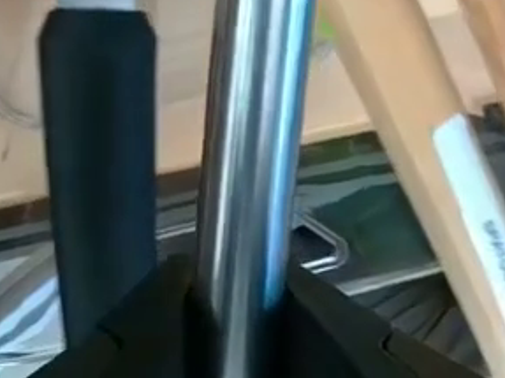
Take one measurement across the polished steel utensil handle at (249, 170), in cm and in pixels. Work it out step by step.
Real size ≈ 1.3 cm
Edge pixels: (202, 166), (293, 175)
Size in pixels = √((293 - 202)² + (175 - 166)²) = 91 px
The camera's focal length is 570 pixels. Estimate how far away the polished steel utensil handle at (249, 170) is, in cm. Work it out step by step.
Depth = focal length · real size / size in pixels = 570 · 1.3 / 91 = 8.1 cm
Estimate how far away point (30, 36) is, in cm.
22.2
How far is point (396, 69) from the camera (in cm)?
12.9
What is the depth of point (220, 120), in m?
0.082
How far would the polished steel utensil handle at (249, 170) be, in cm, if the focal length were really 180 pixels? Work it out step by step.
Depth = focal length · real size / size in pixels = 180 · 1.3 / 91 = 2.6 cm
